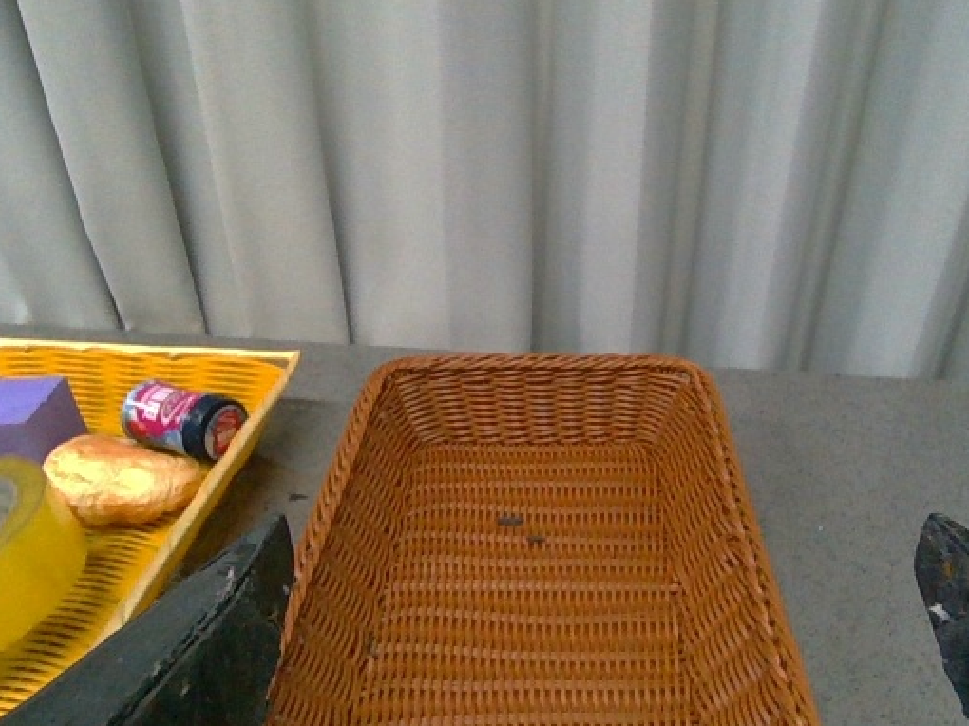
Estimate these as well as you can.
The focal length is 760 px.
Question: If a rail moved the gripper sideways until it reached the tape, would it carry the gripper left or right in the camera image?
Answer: Left.

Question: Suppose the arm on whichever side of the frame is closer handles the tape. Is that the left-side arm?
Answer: Yes.

